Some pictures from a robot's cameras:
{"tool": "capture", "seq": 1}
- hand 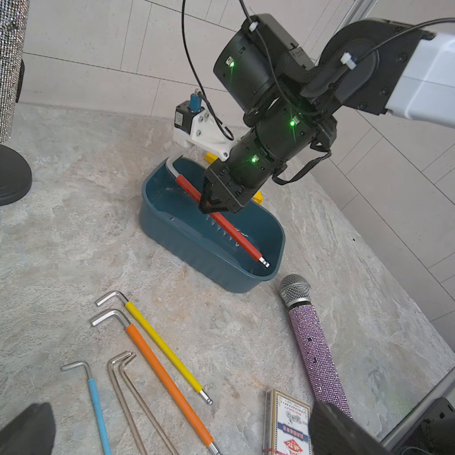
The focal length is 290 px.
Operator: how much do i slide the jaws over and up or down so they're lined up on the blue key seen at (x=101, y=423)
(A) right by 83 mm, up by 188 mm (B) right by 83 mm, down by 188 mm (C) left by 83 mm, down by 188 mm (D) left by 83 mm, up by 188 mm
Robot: (C) left by 83 mm, down by 188 mm
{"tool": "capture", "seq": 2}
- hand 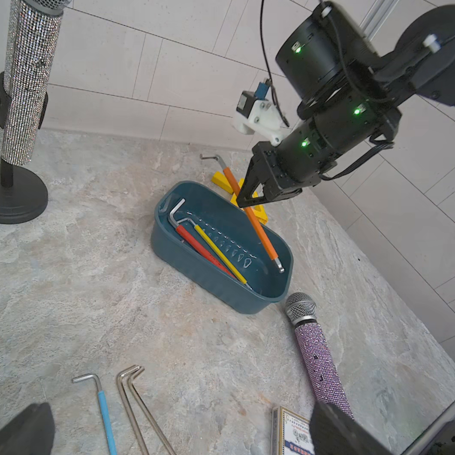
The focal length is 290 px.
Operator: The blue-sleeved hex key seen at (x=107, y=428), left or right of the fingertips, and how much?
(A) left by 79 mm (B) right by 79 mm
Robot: (A) left by 79 mm
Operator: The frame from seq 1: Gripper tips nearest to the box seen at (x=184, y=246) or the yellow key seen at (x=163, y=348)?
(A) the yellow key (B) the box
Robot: (A) the yellow key
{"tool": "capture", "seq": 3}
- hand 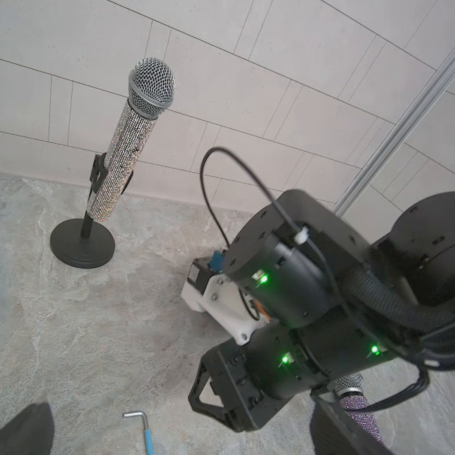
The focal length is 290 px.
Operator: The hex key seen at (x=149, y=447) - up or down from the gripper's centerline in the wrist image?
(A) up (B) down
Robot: (B) down
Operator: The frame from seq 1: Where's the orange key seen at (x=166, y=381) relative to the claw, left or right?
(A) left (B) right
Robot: (A) left
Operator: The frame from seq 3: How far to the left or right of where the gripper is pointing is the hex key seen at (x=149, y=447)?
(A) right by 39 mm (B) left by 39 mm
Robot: (B) left by 39 mm
